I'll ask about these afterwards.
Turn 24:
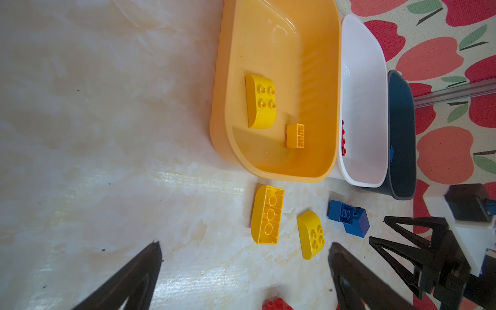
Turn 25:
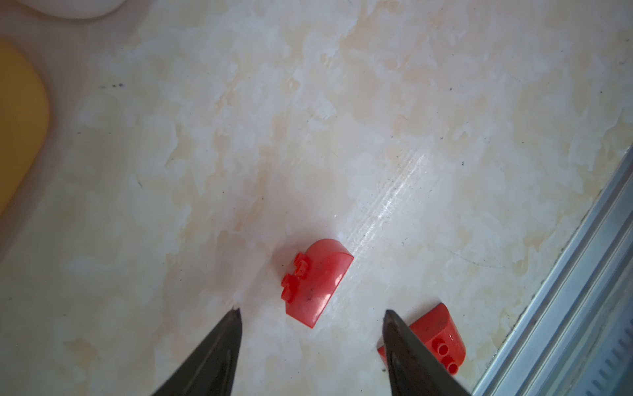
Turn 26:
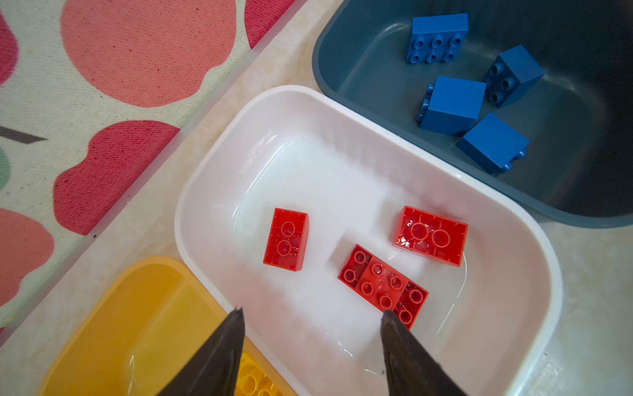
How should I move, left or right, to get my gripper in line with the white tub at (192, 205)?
I'd say left.
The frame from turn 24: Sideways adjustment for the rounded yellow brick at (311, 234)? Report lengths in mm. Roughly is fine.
I'd say 102 millimetres to the right.
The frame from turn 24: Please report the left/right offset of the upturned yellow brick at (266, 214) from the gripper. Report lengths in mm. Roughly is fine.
Looks like 29 millimetres to the right.
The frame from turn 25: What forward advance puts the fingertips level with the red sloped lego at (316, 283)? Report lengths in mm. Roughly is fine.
Close to 34 millimetres.
